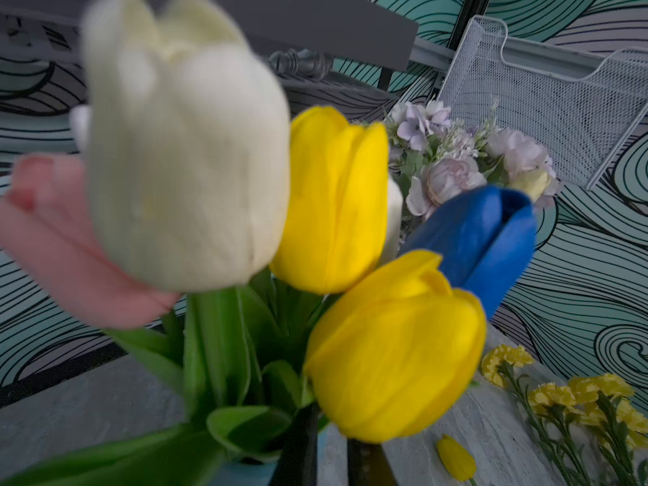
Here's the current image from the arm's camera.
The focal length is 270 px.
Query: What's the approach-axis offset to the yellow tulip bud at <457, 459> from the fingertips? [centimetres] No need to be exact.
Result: The axial distance from the jaws to the yellow tulip bud at <457, 459> is 12 cm.
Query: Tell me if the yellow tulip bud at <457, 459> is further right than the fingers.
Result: Yes.
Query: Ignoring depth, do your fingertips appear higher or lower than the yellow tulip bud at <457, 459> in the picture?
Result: In the picture, the fingertips appear higher than the yellow tulip bud at <457, 459>.
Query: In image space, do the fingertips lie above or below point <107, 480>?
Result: In the image, the fingertips are above point <107, 480>.
